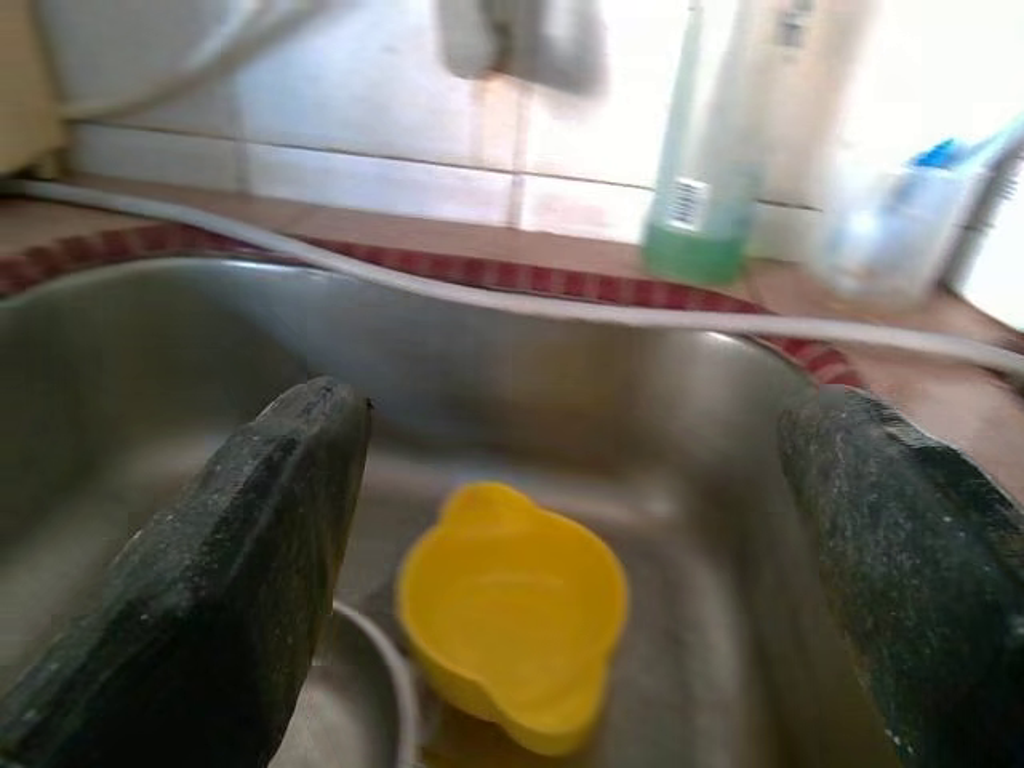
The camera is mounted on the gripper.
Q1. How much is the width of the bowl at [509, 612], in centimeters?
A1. 10.7 cm

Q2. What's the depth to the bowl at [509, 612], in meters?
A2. 0.326 m

